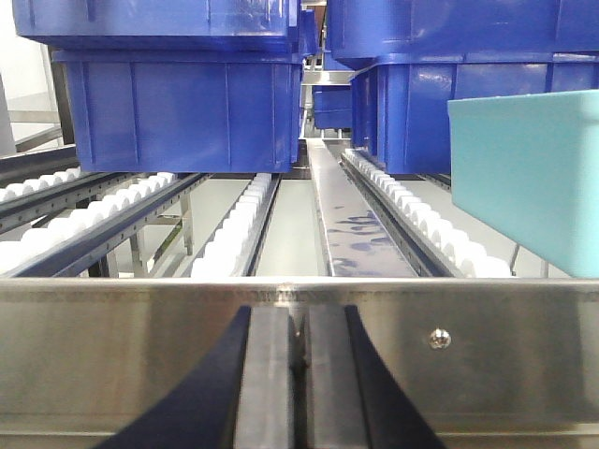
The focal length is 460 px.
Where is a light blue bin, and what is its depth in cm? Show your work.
Pixel: (530, 178)
Edge pixels: (523, 95), (523, 245)
Size in the image = 245 - 95 = 150 px
Actual size ~ 10.2 cm
Depth = focal length * actual size / size in the image = 460 * 10.2 / 150 = 31.3 cm
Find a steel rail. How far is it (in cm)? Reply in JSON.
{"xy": [468, 355], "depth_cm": 20.1}
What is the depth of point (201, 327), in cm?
20.1
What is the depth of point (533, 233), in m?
0.305
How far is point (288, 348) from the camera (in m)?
0.096
